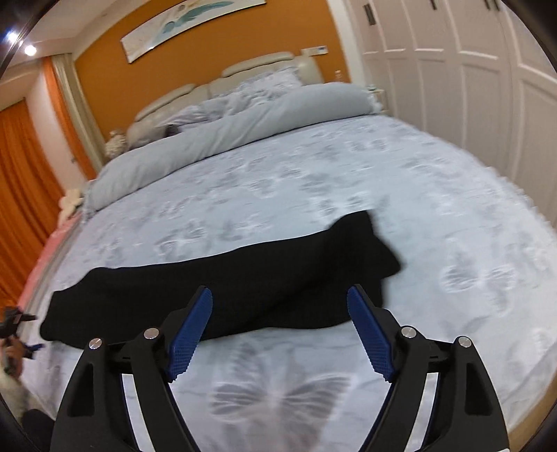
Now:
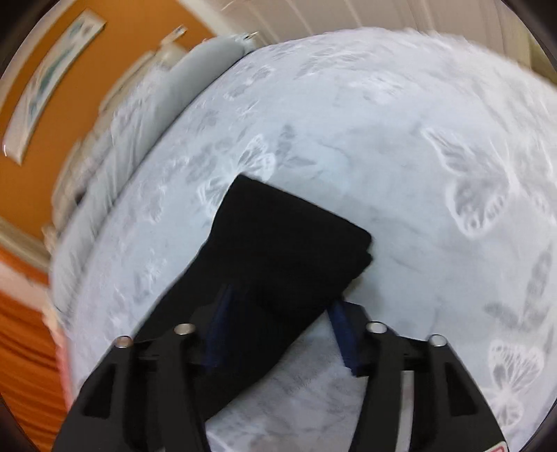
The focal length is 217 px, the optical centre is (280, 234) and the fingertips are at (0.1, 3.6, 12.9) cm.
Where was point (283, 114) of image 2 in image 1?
[386, 188]
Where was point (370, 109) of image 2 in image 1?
[431, 214]
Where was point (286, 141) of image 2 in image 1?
[383, 205]
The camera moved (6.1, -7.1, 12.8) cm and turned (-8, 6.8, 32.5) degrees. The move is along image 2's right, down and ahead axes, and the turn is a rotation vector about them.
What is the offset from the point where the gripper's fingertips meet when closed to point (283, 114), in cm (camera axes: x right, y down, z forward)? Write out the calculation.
In image 1: (386, 188)
Lens distortion: too large to triangulate
Depth by eye ~ 23.2 cm
Right of the camera ~ 0.4 cm
Down from the camera ~ -14.4 cm
Offset = (right, down, depth) - fingertips = (0.4, -14.4, 23.2) - (0.1, 3.6, 12.9) = (0.3, -18.0, 10.3) cm
Between the fingers? no
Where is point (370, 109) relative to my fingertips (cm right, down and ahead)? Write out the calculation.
In image 1: (431, 214)
Lens distortion: too large to triangulate
Depth by eye ~ 16.3 cm
Right of the camera ~ 8.4 cm
Down from the camera ~ -11.5 cm
Offset = (right, down, depth) - fingertips = (8.4, -11.5, 16.3) - (0.1, 3.6, 12.9) = (8.3, -15.1, 3.4) cm
Between the fingers? no
